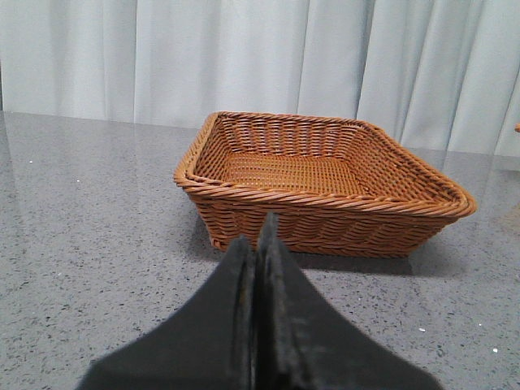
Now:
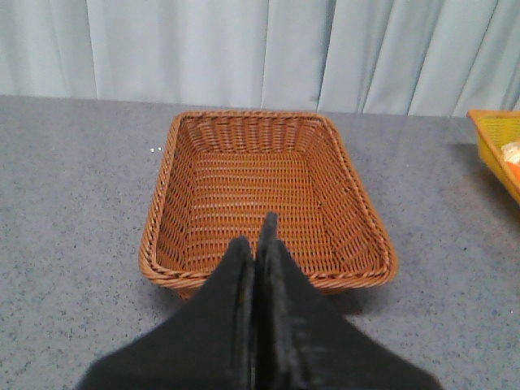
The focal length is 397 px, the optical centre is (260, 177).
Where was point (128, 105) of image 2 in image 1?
[163, 128]
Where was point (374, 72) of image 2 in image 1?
[411, 103]
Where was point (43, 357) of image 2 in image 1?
[44, 280]
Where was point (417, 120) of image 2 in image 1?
[458, 154]
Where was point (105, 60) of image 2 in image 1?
[146, 84]
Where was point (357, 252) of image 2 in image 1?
hidden
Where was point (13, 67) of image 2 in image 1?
[58, 88]
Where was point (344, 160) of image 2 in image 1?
[392, 144]
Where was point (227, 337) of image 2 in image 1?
on the gripper
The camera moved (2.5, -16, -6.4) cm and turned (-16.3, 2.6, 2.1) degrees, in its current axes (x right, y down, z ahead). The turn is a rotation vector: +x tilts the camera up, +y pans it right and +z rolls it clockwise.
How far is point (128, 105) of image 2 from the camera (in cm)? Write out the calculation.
Same point in image 1: (163, 128)
Lens distortion: small
Corrected for the turn = (163, 128) rotated by (16.3, -2.6, -2.1) degrees = (131, 9)
Disparity in y = 9 − 105 = -96 px
Pixels from centre = 9 − 177 = -168 px
Depth = (focal length × move down − pixels from centre × move ahead) ÷ disparity = (397 × (-16) − (-168) × (-6.4)) ÷ (-96) = (-6352 − 1075.2) ÷ (-96) = -7427.2 ÷ (-96) = 77.4 cm
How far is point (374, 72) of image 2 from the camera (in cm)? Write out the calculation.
Same point in image 1: (411, 103)
Lens distortion: small
Corrected for the turn = (411, 103) rotated by (16.3, -2.6, -2.1) degrees = (400, -28)
Disparity in y = -28 − 72 = -100 px
Pixels from centre = -28 − 177 = -205 px
Depth = (focal length × move down − pixels from centre × move ahead) ÷ disparity = (397 × (-16) − (-205) × (-6.4)) ÷ (-100) = (-6352 − 1312) ÷ (-100) = -7664 ÷ (-100) = 76.6 cm
